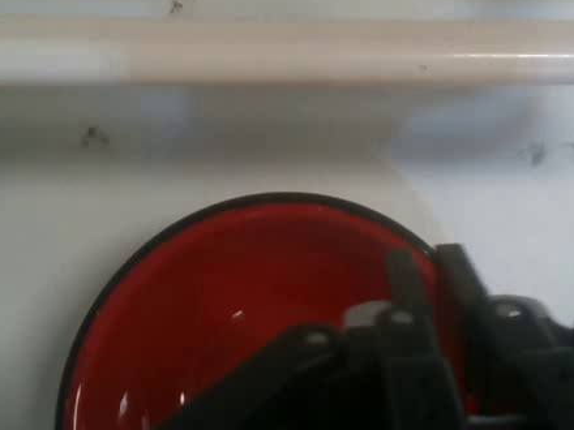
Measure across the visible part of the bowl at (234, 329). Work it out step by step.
Real size ≈ 13.2 cm
Opposite edges: (60, 385), (386, 218)
Apparent size = √((386 − 60)² + (385 − 218)²) = 366 px
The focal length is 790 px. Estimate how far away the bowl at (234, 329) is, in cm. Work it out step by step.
Depth = focal length × real size / apparent size = 790 × 13.2 / 366 = 28.5 cm
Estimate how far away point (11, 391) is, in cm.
31.8
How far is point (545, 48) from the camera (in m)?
0.223
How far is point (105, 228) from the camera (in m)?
0.335
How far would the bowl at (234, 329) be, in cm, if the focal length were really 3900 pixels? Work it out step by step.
Depth = focal length × real size / apparent size = 3900 × 13.2 / 366 = 140.7 cm
